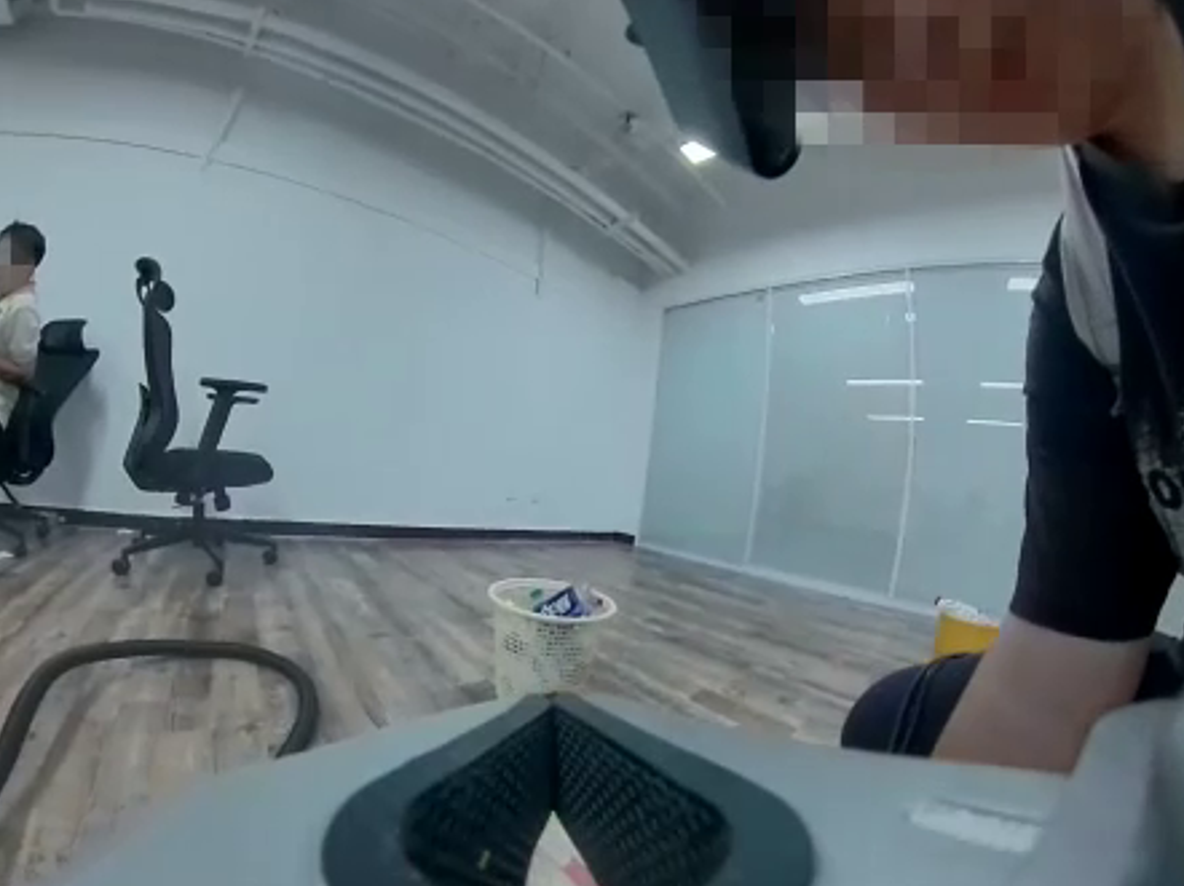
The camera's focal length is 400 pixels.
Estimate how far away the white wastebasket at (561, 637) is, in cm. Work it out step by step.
True size ~ 20.3 cm
Edges: (494, 641), (598, 635)
Size in the image = sqrt((598 - 494)**2 + (641 - 635)**2) = 104 px
Distance = focal length * true size / size in the image = 400 * 20.3 / 104 = 78.1 cm
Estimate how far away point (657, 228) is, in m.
3.655
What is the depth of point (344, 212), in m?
2.140
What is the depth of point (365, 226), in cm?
224.2
